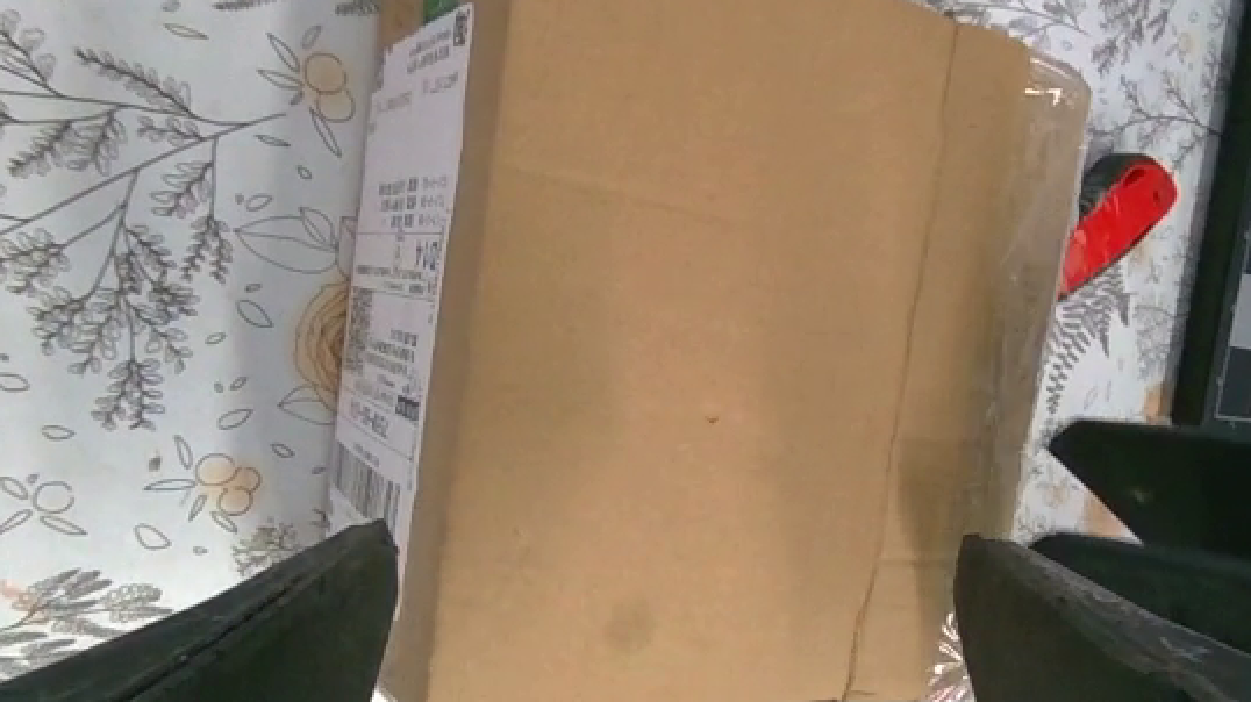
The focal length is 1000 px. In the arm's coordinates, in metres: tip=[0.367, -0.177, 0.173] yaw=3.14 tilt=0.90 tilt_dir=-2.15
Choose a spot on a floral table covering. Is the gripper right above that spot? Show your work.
Floral table covering: at (36, 63)
Going straight down, the gripper lands at: (497, 488)
Gap right in the image ~ -0.070 m
Gap up in the image ~ 0.090 m
Image right, in the arm's axes = (cos(yaw), sin(yaw)) = (cos(3.14), sin(3.14)) = (-1.000, 0.002)
Image up, in the arm's axes = (-sin(yaw), cos(yaw)) = (-0.002, -1.000)
Move = gap right * image right + gap up * image up = -0.070 * (-1.000, 0.002) + 0.090 * (-0.002, -1.000) = (0.070, -0.090) m
New position = tip + move = (0.367, -0.177) + (0.070, -0.090) = (0.437, -0.267) m
Distance to move = sqrt(0.070**2 + (-0.090)**2) = 0.114 m
Lined up (within 0.02 m)? 0.114 >= 0.02, so no
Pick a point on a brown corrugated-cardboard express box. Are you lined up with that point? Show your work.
Brown corrugated-cardboard express box: at (742, 284)
Going straight down, the gripper lands at: (497, 488)
Gap right in the image ~ 0.057 m
Gap up in the image ~ 0.040 m
Image right, in the arm's axes = (cos(yaw), sin(yaw)) = (cos(3.14), sin(3.14)) = (-1.000, 0.002)
Image up, in the arm's axes = (-sin(yaw), cos(yaw)) = (-0.002, -1.000)
Move = gap right * image right + gap up * image up = 0.057 * (-1.000, 0.002) + 0.040 * (-0.002, -1.000) = (-0.057, -0.040) m
New position = tip + move = (0.367, -0.177) + (-0.057, -0.040) = (0.310, -0.217) m
Distance to move = sqrt((-0.057)**2 + (-0.040)**2) = 0.070 m
Lined up (within 0.02 m)? 0.070 >= 0.02, so no
